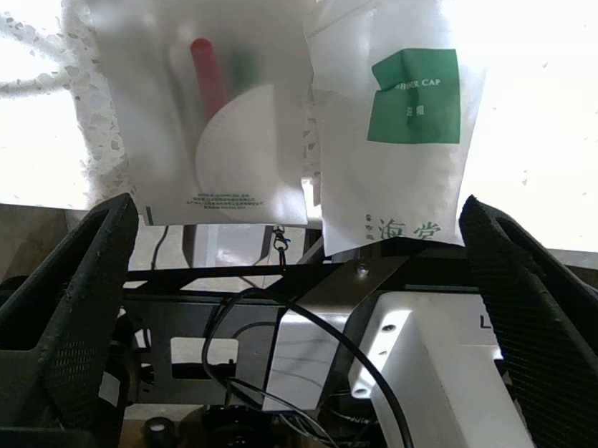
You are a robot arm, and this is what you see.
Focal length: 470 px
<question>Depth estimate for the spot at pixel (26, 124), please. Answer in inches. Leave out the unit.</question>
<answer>6.2</answer>
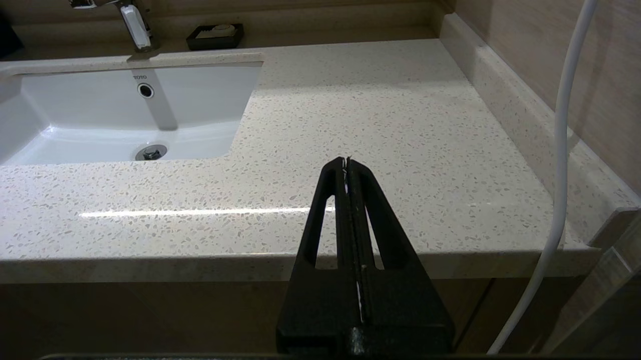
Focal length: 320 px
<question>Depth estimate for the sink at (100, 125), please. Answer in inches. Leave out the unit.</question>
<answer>25.7</answer>
